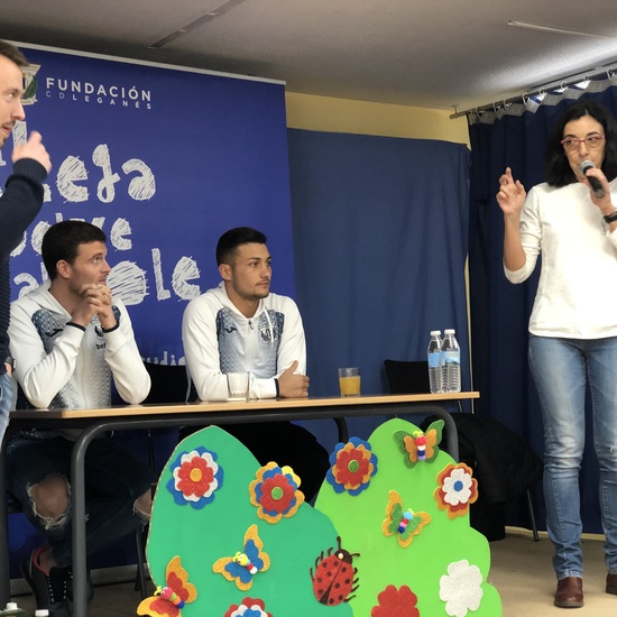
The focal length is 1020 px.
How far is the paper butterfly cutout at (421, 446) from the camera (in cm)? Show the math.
Edge pixels: (394, 438), (443, 425)
Physical span ≈ 15.4 cm
Span in the image = √((443 − 394)² + (438 − 425)²) = 51 px
Depth = focal length × physical span ÷ span in the image = 1020 × 15.4 ÷ 51 = 308.0 cm
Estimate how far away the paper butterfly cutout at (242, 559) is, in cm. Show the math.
Edge pixels: (257, 526), (213, 571)
Physical span ≈ 16.6 cm
Span in the image = √((257 − 213)² + (571 − 526)²) = 63 px
Depth = focal length × physical span ÷ span in the image = 1020 × 16.6 ÷ 63 = 268.8 cm
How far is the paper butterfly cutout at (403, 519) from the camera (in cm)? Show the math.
Edge pixels: (388, 492), (430, 521)
Physical span ≈ 14.9 cm
Span in the image = √((430 − 388)² + (521 − 492)²) = 51 px
Depth = focal length × physical span ÷ span in the image = 1020 × 14.9 ÷ 51 = 298.0 cm
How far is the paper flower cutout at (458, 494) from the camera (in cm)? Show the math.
Edge pixels: (452, 463), (452, 518)
Physical span ≈ 16.8 cm
Span in the image = 518 − 463 = 55 px
Depth = focal length × physical span ÷ span in the image = 1020 × 16.8 ÷ 55 = 311.6 cm
